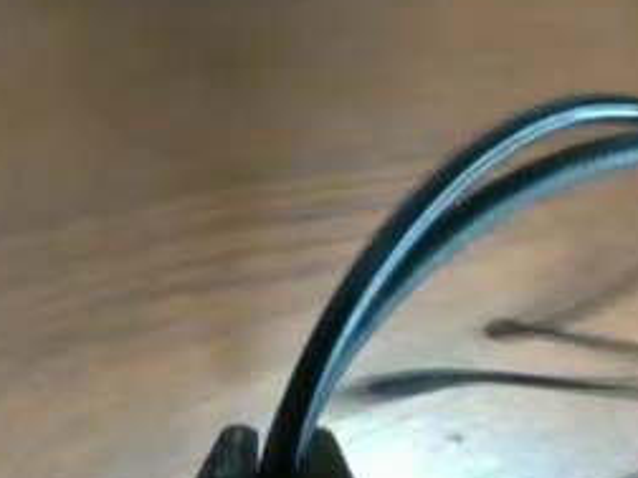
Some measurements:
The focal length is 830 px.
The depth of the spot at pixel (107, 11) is 28.5 centimeters.
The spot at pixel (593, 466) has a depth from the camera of 41.3 centimeters.
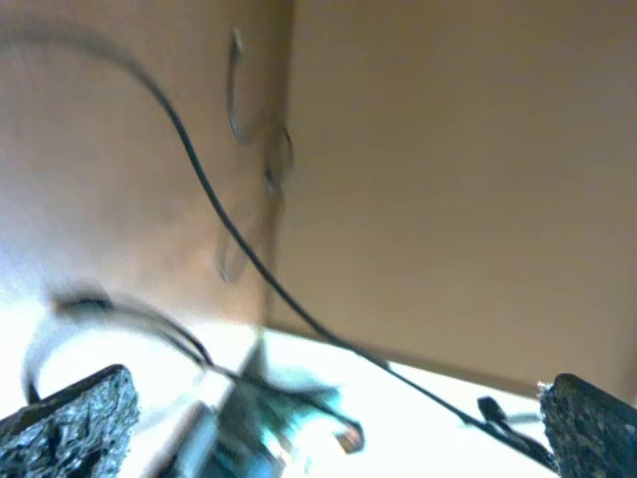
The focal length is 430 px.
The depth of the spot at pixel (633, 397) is 83.7 centimeters.
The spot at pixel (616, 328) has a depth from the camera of 80.0 centimeters.
